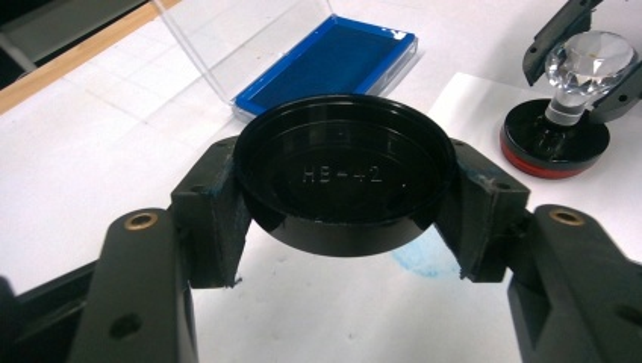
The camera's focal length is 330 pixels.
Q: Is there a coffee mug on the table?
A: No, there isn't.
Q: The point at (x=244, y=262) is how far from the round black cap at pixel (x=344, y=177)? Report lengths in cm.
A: 12.2 cm
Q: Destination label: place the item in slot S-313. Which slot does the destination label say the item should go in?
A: The label says the item should go in slot S-313.
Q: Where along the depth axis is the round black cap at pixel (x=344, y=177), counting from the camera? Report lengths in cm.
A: 8.6 cm
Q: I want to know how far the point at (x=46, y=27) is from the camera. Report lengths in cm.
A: 137.3 cm
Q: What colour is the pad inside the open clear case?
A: The pad is blue.
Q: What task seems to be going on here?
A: Two grippers seem to be handling a stamp and its lid near an ink pad, probably to stamp the paper.
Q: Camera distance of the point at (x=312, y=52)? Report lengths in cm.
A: 27.7 cm
